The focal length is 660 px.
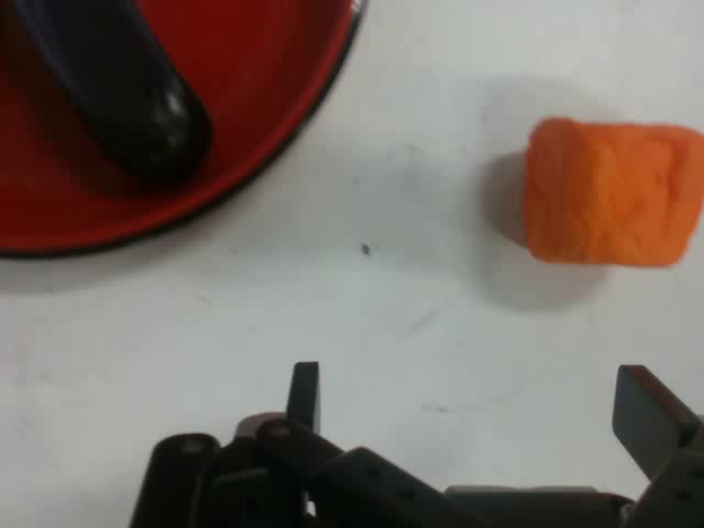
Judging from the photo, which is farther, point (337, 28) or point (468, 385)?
point (468, 385)

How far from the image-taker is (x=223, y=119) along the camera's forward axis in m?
0.260

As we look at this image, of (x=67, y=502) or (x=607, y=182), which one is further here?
(x=67, y=502)

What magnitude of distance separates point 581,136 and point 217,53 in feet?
0.466

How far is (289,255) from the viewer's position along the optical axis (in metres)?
0.270

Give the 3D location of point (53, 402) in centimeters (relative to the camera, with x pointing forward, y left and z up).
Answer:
(26.5, 11.8, -5.5)

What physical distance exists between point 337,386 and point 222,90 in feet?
0.418

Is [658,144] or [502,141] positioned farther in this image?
[502,141]

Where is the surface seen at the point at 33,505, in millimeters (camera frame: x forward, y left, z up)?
(265, 126, -96)

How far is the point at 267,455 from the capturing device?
0.123 m

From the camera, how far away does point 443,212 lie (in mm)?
274

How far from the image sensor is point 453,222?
275 mm

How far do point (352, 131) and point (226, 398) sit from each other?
0.120m

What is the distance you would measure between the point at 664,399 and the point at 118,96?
19.6 centimetres

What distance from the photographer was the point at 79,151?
0.261m

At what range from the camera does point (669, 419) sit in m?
0.138

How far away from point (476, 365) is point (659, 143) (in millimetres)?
112

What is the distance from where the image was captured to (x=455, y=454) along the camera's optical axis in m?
0.276

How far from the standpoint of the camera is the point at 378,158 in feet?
0.894

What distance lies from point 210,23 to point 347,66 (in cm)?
5.6

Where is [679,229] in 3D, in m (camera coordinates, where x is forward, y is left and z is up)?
(0.219, -0.106, 0.011)
